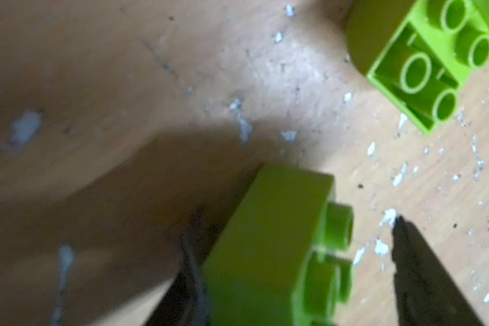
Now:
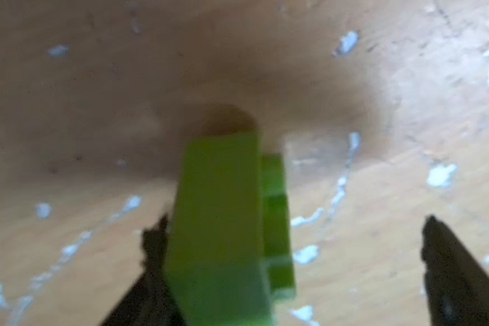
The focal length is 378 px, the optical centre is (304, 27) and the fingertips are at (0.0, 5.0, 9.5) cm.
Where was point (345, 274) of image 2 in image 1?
out of view
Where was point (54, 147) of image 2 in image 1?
out of view
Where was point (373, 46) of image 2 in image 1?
[73, 123]
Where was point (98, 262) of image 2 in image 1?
out of view
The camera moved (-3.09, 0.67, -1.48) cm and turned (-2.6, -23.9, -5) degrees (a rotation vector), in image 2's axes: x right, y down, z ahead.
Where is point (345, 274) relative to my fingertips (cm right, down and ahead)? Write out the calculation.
Match in image 1: out of view, so can't triangulate
Depth by eye ≈ 12.7 cm
Right of the camera ≈ 1.4 cm
Down from the camera ≈ 7.8 cm
From the fingertips = (right, down, depth) - fingertips = (1.4, 7.8, 12.7) - (0.0, 5.0, 9.5) = (1.4, 2.8, 3.2) cm
Between the fingers? no
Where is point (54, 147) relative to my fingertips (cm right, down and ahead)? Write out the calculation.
Match in image 1: out of view, so can't triangulate
Depth by eye ≈ 10.2 cm
Right of the camera ≈ -6.8 cm
Down from the camera ≈ 3.0 cm
From the fingertips = (right, down, depth) - fingertips = (-6.8, 3.0, 10.2) - (0.0, 5.0, 9.5) = (-6.8, -2.0, 0.7) cm
Between the fingers? no
